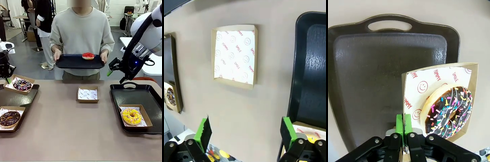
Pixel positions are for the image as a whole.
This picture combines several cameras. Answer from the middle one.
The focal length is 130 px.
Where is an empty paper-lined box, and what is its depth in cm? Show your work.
Position in the image: (235, 56)
Edges: (234, 25), (234, 86)
Size in pixels = 86 - 25 = 61 px
Real size ≈ 15.6 cm
Depth = focal length · real size / size in pixels = 130 · 15.6 / 61 = 33.2 cm
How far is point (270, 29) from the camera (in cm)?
25.8
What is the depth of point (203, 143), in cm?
10.5
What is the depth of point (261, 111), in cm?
33.1
